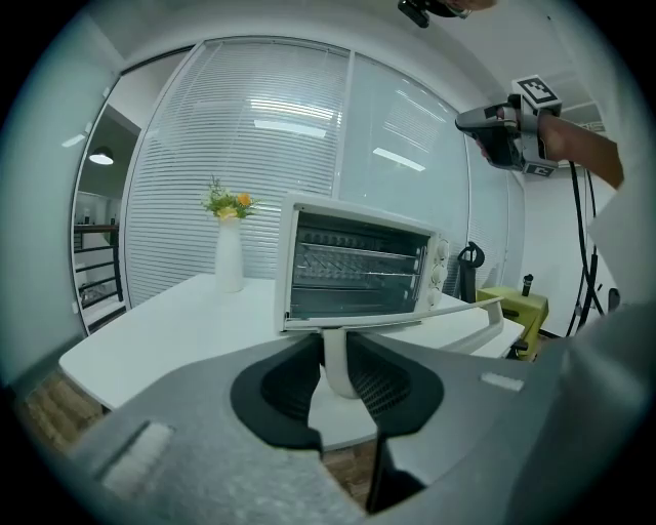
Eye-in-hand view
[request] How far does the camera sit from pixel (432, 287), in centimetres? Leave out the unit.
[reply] 35.8
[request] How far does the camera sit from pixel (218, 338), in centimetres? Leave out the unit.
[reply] 24.2
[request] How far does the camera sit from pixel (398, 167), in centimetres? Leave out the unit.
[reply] 74.5
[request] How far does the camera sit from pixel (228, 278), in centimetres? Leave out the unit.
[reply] 43.9
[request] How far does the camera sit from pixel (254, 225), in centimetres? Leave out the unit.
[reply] 62.4
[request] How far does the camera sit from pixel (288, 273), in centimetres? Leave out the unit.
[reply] 26.9
